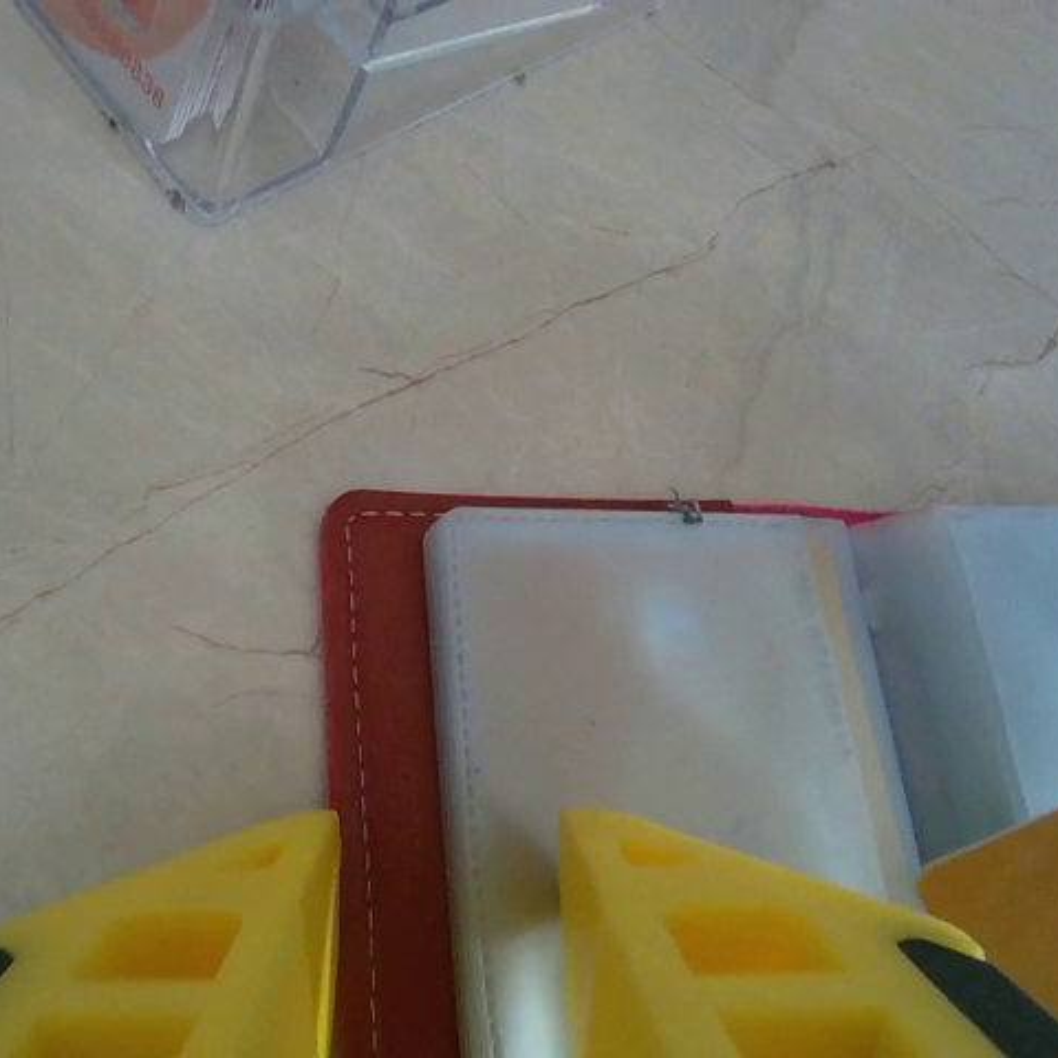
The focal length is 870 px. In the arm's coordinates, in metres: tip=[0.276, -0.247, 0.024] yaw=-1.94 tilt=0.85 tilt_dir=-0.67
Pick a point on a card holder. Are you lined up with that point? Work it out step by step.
Card holder: at (386, 728)
Spot straight below the gripper: (437, 858)
Offset right in the picture ≈ -0.005 m
Offset up in the picture ≈ 0.014 m
Picture right, in the arm's axes = (cos(yaw), sin(yaw)) = (cos(-1.94), sin(-1.94)) = (-0.361, -0.933)
Picture up, in the arm's axes = (-sin(yaw), cos(yaw)) = (0.933, -0.361)
Move = offset right × picture right + offset up × picture up = -0.005 × (-0.361, -0.933) + 0.014 × (0.933, -0.361) = (0.015, 0.000) m
Target = tip + move = (0.276, -0.247) + (0.015, 0.000) = (0.291, -0.247) m
Length of the move = √(0.015² + 0.000²) = 0.015 m
Lined up (within 0.02 m)? 0.015 < 0.02, so yes
